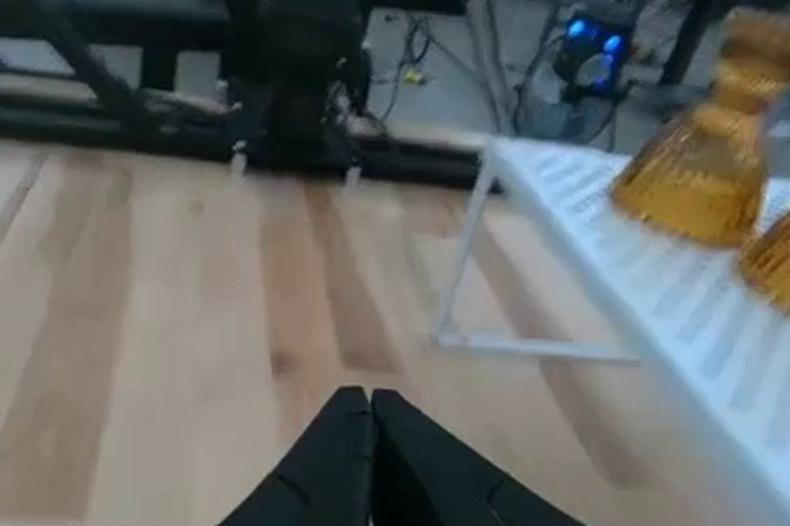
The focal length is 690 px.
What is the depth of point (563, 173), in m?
0.351
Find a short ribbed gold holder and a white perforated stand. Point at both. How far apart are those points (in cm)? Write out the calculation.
Short ribbed gold holder: at (689, 184), depth ≈ 30.6 cm
White perforated stand: at (788, 390), depth ≈ 21.5 cm
Gap across the image ≈ 8.3 cm
Depth gap = 30.6 − 21.5 = 9.1 cm
Total distance = √(gap across the image² + depth gap²) = √(8.3² + 9.1²) = 12.3 cm
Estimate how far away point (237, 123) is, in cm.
64.7
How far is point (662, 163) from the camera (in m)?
0.314
